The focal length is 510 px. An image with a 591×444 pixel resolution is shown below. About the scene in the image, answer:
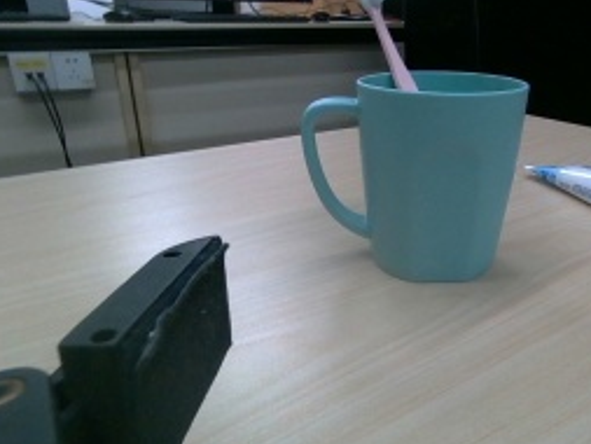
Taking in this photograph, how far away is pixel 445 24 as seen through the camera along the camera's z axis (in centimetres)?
145.0

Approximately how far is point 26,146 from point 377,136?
1.32 m

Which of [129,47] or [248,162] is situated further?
[129,47]

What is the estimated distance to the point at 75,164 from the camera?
1433mm

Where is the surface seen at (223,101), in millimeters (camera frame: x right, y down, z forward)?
(-212, -364, 1592)

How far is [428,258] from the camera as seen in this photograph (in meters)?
0.26

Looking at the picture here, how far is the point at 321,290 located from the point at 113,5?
1700 mm

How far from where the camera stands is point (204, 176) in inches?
18.11

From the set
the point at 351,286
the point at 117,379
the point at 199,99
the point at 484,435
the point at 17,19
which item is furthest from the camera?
the point at 199,99

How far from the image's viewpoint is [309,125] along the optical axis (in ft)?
0.90

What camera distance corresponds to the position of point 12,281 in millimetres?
295

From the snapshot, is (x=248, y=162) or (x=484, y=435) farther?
(x=248, y=162)

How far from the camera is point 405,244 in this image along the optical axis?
10.18 inches

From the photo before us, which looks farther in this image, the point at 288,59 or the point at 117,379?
the point at 288,59

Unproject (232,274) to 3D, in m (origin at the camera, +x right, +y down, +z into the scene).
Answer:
(-0.034, 0.029, 0.290)

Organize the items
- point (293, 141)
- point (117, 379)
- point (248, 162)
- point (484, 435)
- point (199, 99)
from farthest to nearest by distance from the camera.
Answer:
point (199, 99) → point (293, 141) → point (248, 162) → point (484, 435) → point (117, 379)

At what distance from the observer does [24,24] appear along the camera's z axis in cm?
117.3

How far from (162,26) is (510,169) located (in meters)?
1.14

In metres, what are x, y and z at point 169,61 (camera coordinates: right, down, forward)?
(-0.340, -0.441, 1.472)

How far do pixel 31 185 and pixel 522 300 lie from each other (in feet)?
1.29

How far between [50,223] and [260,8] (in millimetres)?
1688

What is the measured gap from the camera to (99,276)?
0.30 meters

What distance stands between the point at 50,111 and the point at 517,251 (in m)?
1.31
